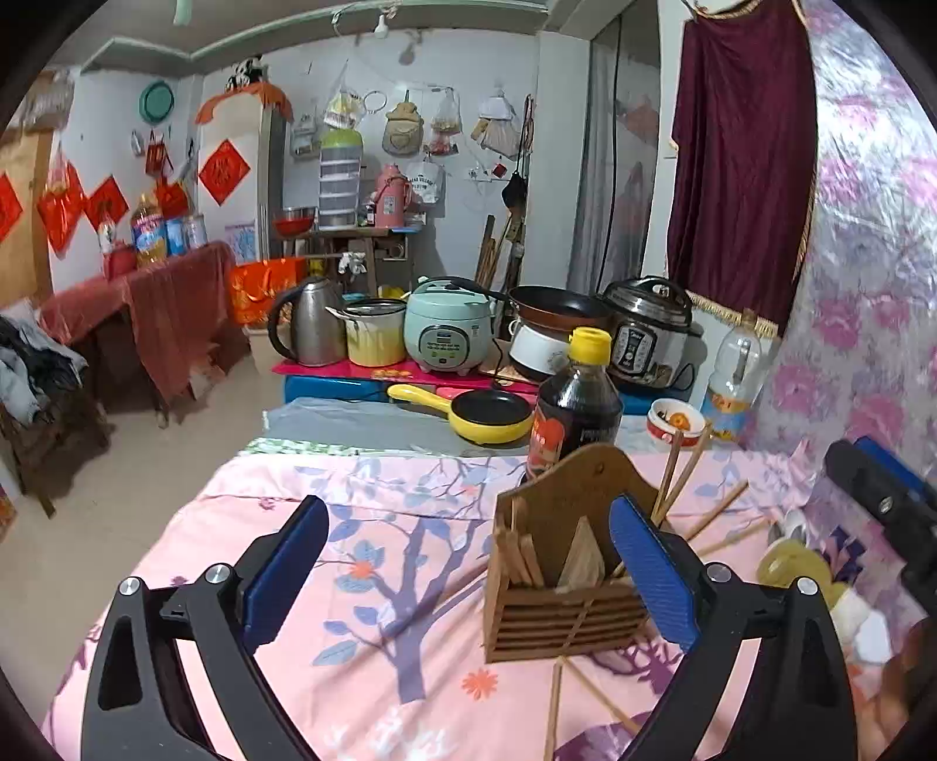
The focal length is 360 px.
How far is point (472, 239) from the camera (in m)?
2.160
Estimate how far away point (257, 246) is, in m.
1.766
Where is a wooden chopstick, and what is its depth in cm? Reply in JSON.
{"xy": [733, 495], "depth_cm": 18.9}
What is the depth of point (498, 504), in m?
0.258
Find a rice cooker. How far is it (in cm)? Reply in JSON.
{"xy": [447, 323], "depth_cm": 78.8}
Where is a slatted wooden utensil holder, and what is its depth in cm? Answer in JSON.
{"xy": [528, 622], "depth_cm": 23.4}
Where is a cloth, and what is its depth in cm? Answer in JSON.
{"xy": [739, 239], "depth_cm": 62.5}
